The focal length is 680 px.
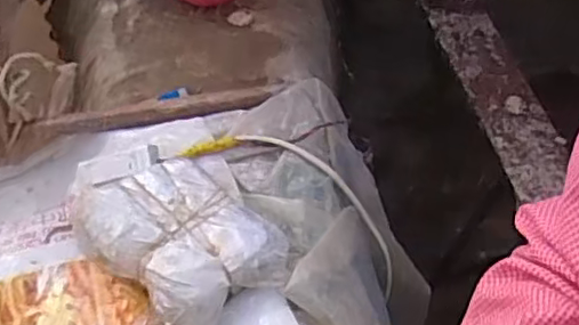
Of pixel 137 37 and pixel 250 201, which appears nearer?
pixel 250 201

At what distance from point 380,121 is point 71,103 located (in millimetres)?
919

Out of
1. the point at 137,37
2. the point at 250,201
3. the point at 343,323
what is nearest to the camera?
the point at 343,323

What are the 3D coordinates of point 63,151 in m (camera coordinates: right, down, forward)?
(-0.283, -0.018, 0.925)

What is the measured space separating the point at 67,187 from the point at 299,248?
0.316 metres

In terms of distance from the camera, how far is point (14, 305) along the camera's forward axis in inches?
29.51

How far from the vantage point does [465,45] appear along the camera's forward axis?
1.255 metres

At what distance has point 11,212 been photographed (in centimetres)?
91.2

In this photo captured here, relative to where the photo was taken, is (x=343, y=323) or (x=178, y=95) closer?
(x=343, y=323)

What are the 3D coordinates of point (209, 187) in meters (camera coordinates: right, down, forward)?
(-0.087, 0.026, 0.796)

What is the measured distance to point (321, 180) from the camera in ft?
2.875

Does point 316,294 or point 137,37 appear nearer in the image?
point 316,294

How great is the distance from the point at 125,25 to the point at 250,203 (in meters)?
0.387

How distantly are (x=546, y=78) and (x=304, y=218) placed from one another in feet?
4.365

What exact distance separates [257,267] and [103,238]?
0.535ft

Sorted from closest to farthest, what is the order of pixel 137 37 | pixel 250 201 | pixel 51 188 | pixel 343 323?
pixel 343 323 → pixel 250 201 → pixel 51 188 → pixel 137 37

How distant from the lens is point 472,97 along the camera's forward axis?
3.891 ft

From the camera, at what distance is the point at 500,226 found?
136.7cm

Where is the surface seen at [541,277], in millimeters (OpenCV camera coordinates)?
(116, 53, 307)

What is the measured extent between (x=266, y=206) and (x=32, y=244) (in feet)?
0.823

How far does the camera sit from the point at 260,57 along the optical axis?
96.9cm

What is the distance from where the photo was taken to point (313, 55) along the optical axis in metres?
1.042

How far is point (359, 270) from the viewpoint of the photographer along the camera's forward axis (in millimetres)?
823
